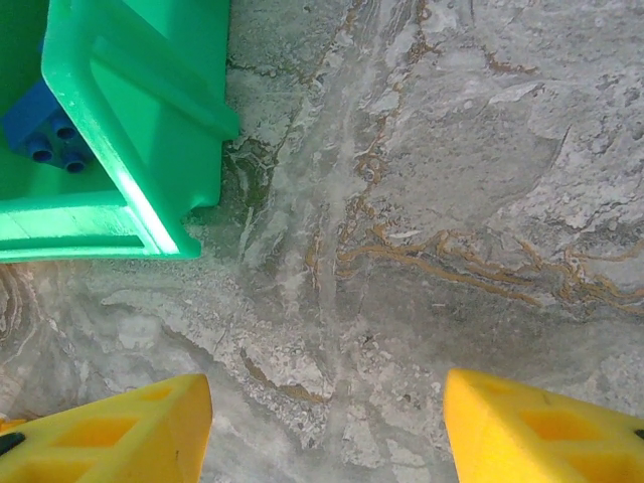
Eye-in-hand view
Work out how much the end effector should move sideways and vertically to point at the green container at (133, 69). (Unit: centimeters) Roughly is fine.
Roughly 5 centimetres to the left and 7 centimetres up.
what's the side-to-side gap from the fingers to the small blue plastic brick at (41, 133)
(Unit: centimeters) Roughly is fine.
About 12 centimetres to the left.
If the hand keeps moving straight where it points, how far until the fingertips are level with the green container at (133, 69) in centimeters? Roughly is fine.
I'd say 5 centimetres.
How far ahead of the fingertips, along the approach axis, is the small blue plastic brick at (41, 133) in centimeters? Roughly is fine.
10 centimetres ahead.
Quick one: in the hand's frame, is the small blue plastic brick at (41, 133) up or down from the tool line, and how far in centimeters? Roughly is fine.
Estimate: 4 centimetres up.
